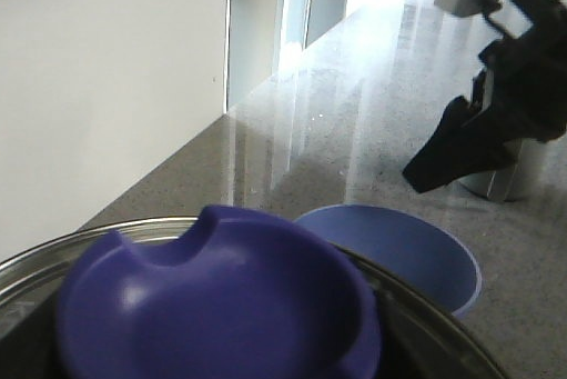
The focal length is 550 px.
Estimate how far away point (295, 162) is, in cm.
69.5
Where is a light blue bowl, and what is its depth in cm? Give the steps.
Pixel: (424, 255)
Edge pixels: (335, 205), (479, 290)
Size in the image = √((479 − 335)² + (290 − 205)²) = 167 px
True size ≈ 13.8 cm
Distance from the camera = focal length × true size ÷ size in the image = 550 × 13.8 ÷ 167 = 45.4 cm
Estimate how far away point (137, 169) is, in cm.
64.1
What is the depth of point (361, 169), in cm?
68.4
